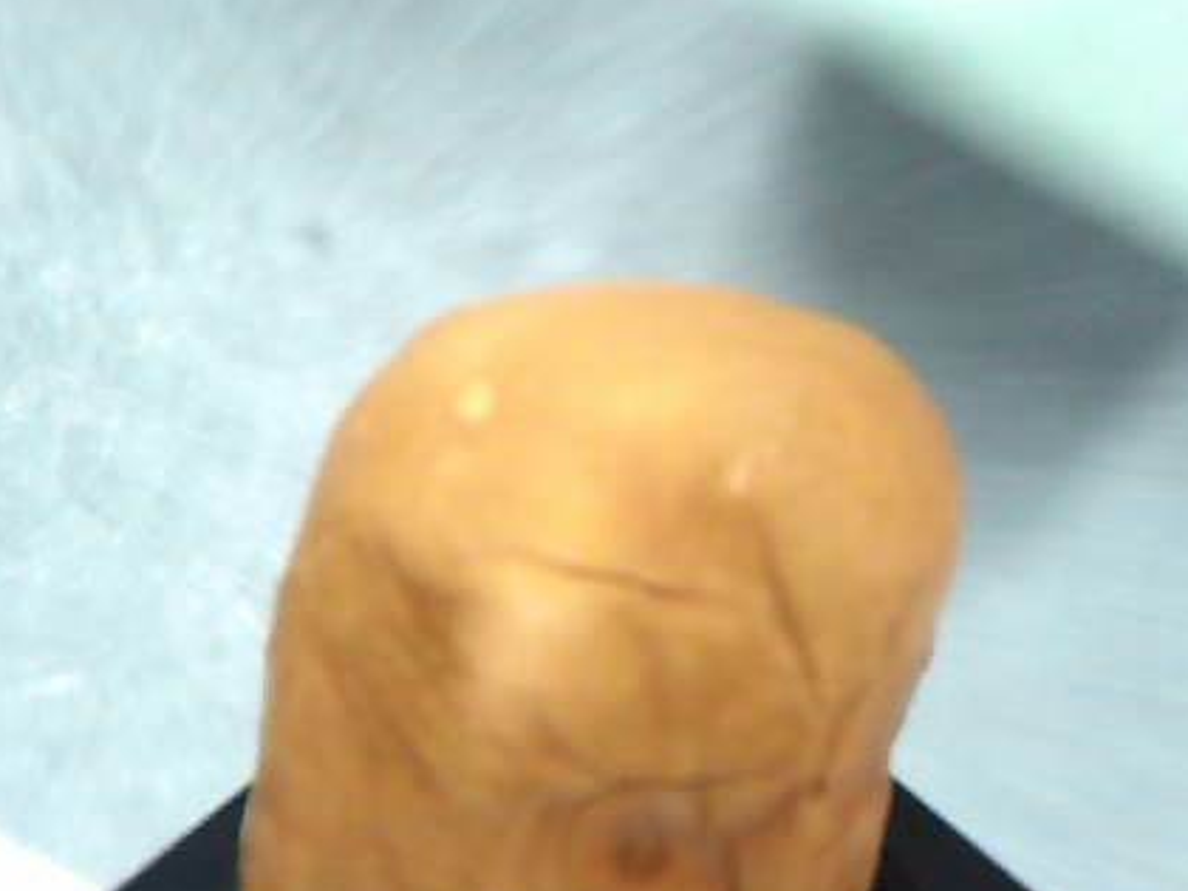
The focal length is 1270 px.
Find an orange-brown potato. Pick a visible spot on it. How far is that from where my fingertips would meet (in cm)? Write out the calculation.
Where the fingertips would meet: at (558, 777), depth ≈ 12.3 cm
Orange-brown potato: at (623, 558), depth ≈ 7.8 cm
Forward = object depth − fingertip depth = 7.8 − 12.3 = -4.5 cm
Right of the fingertips ≈ 0.4 cm
Down from the fingertips ≈ -2.4 cm
Distance = √(forward² + right² + down²) = √((-4.5)² + 0.4² + (-2.4)²) = 5.1 cm
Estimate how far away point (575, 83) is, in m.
0.18
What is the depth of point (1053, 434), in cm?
18.4
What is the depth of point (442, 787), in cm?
7.9
